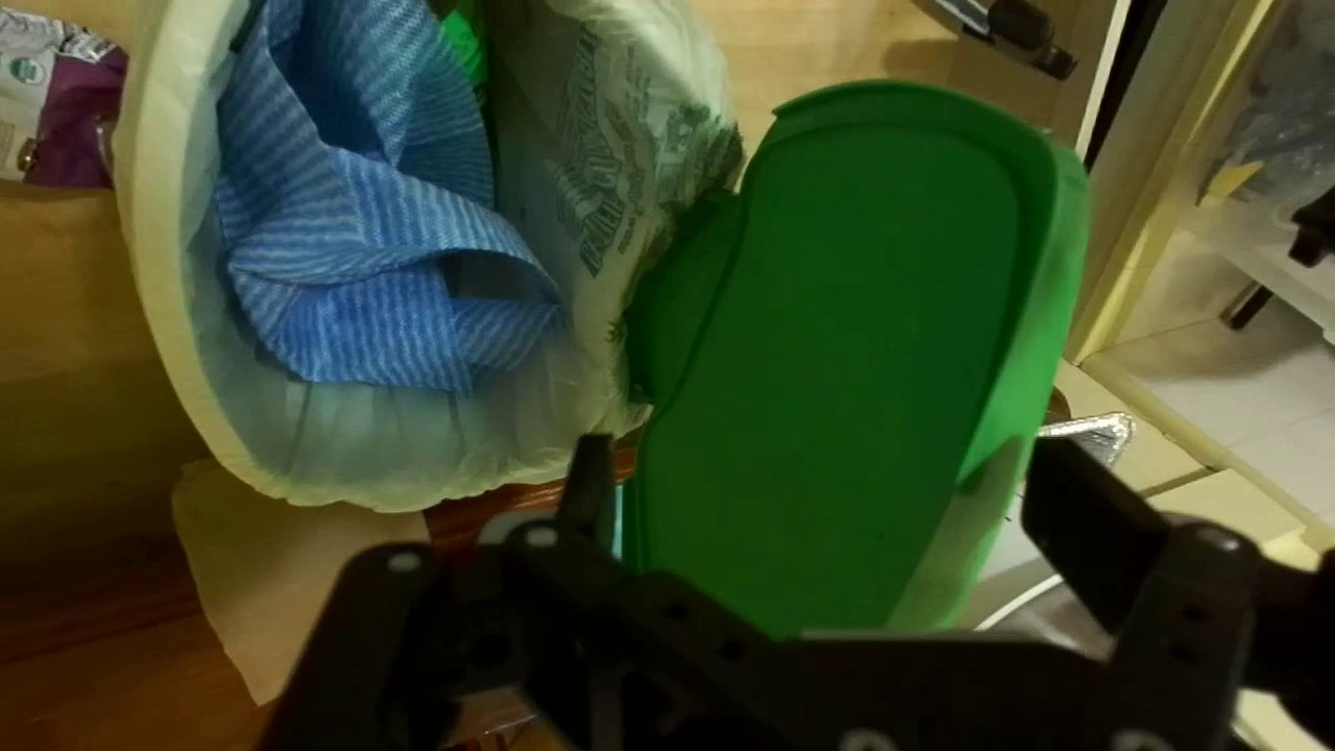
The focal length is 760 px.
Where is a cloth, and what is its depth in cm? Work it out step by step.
Location: (375, 322)
Edges: (218, 254), (487, 145)
Size in the image = √((487 − 218)² + (254 − 145)²) = 290 px
Real size ≈ 12.6 cm
Depth = focal length × real size / size in the image = 760 × 12.6 / 290 = 33.0 cm
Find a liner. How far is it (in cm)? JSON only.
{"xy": [542, 135], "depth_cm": 35.7}
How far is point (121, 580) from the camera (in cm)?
44.4
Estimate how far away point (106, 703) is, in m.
0.45
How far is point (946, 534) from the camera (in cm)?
19.4
